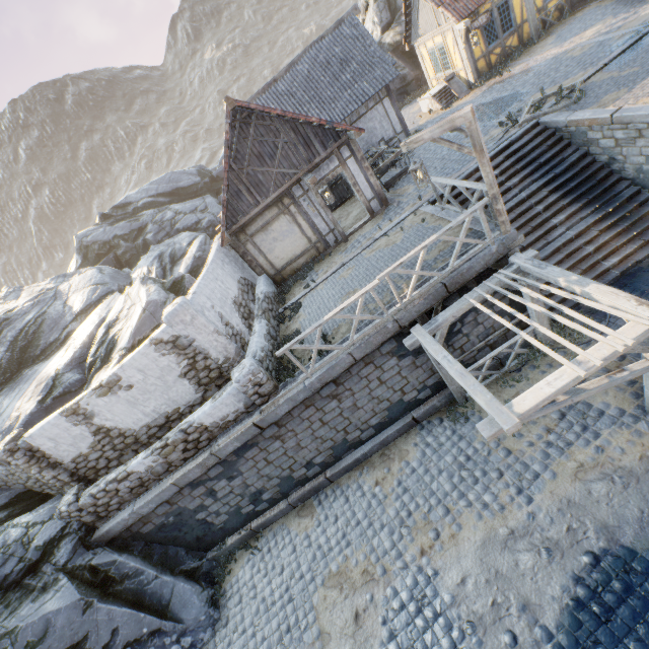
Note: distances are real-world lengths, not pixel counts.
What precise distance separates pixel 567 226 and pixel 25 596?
688 inches

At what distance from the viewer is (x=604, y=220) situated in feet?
30.9

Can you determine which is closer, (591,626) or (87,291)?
(591,626)

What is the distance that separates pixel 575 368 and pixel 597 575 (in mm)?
3775

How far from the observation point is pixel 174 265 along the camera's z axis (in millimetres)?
20562

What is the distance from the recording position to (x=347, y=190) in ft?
53.0

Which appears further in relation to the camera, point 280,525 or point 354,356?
point 280,525

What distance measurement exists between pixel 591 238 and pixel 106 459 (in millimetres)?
15541

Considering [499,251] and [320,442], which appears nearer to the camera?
[499,251]

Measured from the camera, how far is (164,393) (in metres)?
8.98

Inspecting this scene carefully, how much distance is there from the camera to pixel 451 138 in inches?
551

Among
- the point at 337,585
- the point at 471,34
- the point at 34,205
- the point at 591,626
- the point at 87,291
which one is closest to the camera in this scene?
the point at 591,626

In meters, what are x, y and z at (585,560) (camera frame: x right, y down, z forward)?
(4.68, 4.23, 5.82)

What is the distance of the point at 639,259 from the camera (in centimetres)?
887

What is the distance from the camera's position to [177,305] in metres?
7.98

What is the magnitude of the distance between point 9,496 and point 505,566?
13.7 meters

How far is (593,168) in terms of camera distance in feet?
32.1

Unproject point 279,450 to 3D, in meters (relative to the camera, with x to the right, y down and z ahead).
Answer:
(-1.29, 3.61, 9.28)

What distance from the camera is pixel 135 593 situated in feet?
28.6

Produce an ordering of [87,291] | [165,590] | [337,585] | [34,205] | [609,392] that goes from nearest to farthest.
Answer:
[609,392]
[337,585]
[165,590]
[87,291]
[34,205]

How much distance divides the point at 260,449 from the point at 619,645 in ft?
25.4

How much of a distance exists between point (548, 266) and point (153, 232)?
2607 cm

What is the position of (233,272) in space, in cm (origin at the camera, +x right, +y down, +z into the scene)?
(-328, -188, 1171)
